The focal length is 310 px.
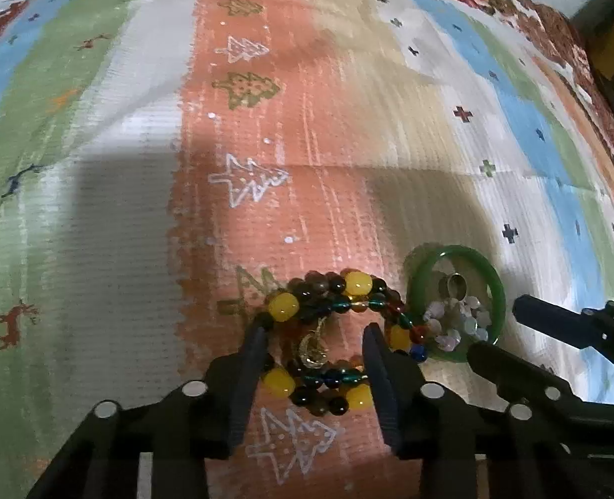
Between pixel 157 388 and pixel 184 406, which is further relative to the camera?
pixel 157 388

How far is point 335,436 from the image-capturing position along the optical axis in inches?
4.99

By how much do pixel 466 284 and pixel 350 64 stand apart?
0.195m

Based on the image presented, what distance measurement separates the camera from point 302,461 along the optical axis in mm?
118

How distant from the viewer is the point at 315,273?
0.505 ft

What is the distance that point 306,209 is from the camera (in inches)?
6.48

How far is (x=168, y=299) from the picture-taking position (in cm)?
13.2

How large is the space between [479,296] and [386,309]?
76 millimetres

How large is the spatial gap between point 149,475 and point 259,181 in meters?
0.161

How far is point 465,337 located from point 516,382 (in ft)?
0.219

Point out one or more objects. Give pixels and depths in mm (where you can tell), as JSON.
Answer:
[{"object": "gold crescent charm", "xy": [312, 351], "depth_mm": 136}, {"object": "beaded bracelet", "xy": [334, 298]}]

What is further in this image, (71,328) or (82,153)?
(82,153)

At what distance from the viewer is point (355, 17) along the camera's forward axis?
26.8 cm

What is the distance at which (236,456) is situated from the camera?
11.2cm

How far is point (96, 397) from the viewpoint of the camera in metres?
0.104

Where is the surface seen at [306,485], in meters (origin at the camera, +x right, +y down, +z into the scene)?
(-0.001, 0.111, 0.113)

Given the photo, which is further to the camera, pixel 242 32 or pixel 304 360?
pixel 242 32

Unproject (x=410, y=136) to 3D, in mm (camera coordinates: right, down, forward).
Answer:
(76, -84, 207)
